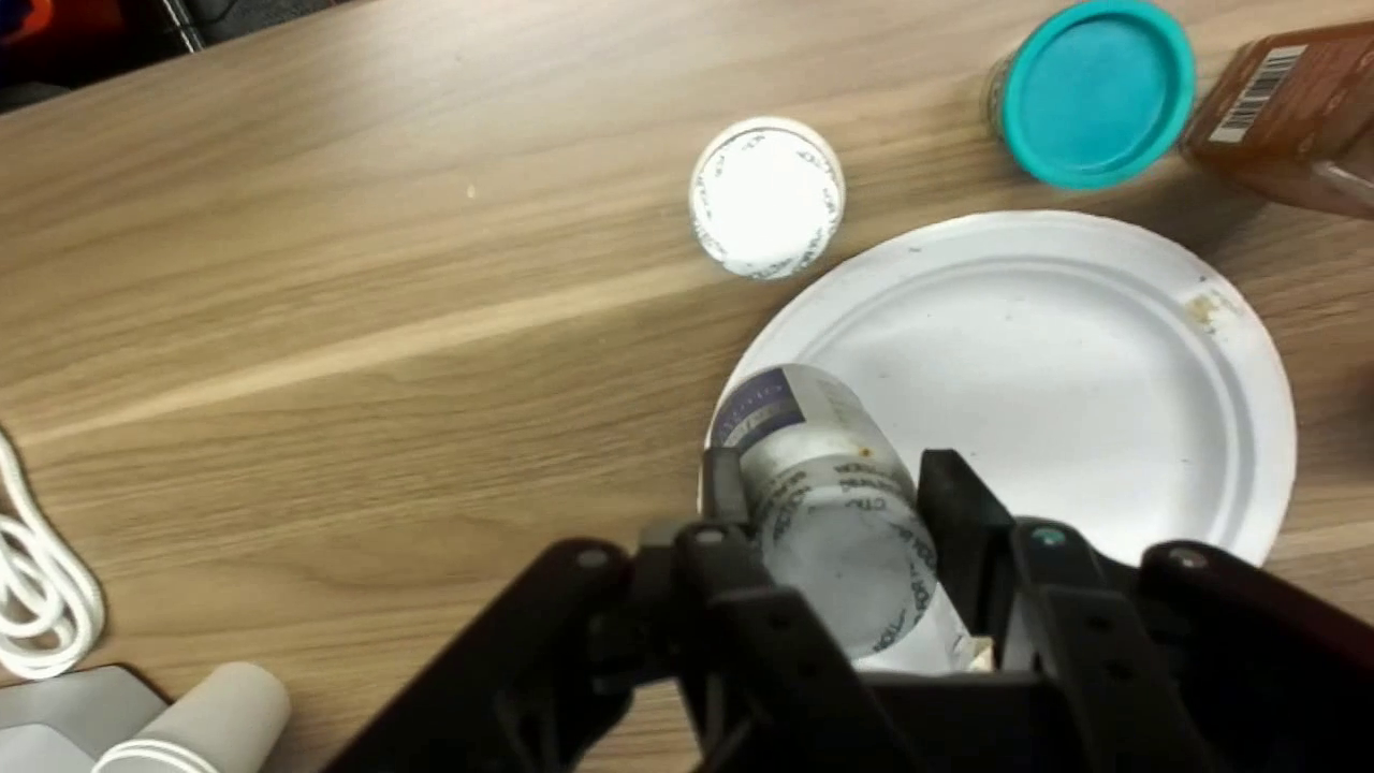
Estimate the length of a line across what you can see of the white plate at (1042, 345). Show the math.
True size ≈ 18.3 cm
Opposite edges: (838, 268), (1295, 465)
Size in the image = sqrt((1295 - 838)^2 + (465 - 268)^2) = 498 px
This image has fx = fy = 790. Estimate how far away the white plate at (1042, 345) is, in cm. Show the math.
Depth = focal length * true size / size in the image = 790 * 18.3 / 498 = 29.0 cm
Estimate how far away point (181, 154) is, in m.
0.309
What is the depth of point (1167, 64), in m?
0.216
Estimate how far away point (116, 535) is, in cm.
37.5
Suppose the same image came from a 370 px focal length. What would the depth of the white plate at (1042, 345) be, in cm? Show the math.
Depth = focal length * true size / size in the image = 370 * 18.3 / 498 = 13.6 cm
